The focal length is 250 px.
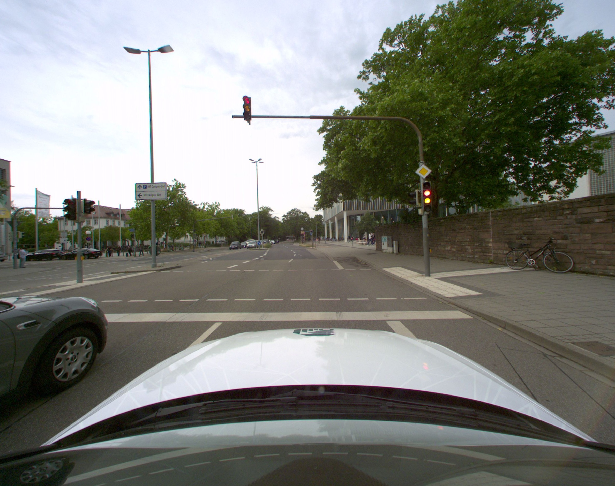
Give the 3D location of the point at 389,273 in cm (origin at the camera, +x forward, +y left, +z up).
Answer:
(1027, -340, -125)

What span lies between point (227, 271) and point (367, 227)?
38.5 metres

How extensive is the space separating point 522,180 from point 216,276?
17.8 m

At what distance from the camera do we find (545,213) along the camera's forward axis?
8.24m

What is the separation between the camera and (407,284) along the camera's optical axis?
307 inches

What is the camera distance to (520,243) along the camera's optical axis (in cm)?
894

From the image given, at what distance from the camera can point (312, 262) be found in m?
15.4

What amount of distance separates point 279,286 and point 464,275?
6.27 m

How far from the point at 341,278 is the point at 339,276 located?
0.43 m

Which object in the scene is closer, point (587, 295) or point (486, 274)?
point (587, 295)

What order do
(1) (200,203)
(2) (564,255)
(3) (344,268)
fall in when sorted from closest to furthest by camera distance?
(2) (564,255) < (3) (344,268) < (1) (200,203)

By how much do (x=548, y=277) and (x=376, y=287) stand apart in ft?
16.1

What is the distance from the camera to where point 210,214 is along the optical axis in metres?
69.8

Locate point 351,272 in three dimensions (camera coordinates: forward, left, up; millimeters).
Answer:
(11057, -1960, -1275)

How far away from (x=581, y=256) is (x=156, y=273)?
1597 centimetres

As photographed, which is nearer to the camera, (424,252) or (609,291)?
(609,291)

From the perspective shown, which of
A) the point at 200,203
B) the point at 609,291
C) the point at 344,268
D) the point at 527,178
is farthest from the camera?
the point at 200,203

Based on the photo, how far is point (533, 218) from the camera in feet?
28.4

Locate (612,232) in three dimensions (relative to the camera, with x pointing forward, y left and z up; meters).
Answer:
(6.61, -8.28, 0.28)

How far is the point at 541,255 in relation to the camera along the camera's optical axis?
8345 millimetres

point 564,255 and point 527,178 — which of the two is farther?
point 527,178

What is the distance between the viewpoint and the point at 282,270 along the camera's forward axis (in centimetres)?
1213

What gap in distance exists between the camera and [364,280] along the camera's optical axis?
861 centimetres
